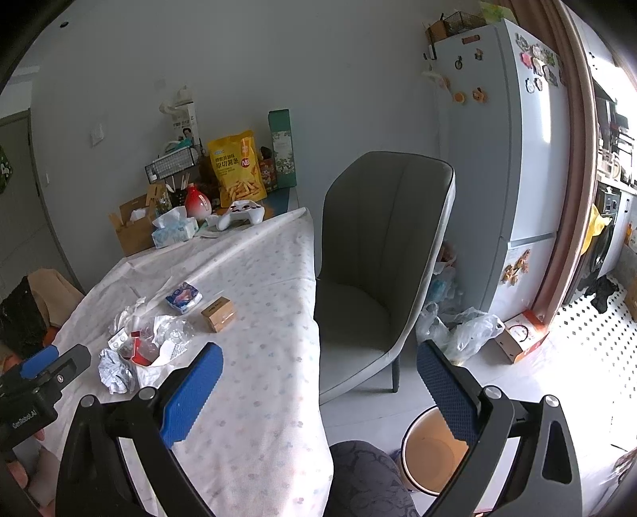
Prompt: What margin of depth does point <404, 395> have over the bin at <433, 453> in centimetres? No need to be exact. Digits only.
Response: 38

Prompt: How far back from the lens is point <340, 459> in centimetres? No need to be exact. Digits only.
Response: 32

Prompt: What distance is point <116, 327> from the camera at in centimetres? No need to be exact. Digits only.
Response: 33

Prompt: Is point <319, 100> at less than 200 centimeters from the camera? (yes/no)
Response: Yes

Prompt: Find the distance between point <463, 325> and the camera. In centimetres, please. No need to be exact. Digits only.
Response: 88

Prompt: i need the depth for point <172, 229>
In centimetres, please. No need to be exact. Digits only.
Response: 64

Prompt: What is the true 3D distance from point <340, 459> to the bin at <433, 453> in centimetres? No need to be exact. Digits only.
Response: 41

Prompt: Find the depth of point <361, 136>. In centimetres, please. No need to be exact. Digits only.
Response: 98

